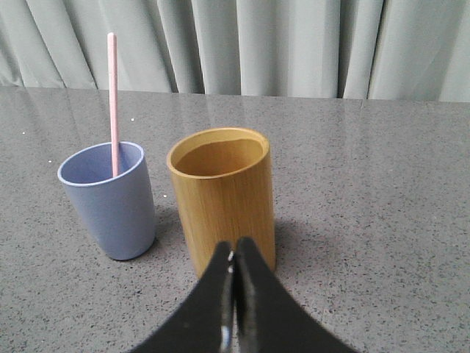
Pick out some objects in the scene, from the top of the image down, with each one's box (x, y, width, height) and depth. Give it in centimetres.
gray curtain: [0, 0, 470, 101], 60.0 cm
pink straw: [107, 32, 12, 145], 35.3 cm
light blue cup: [57, 142, 98, 118], 33.0 cm

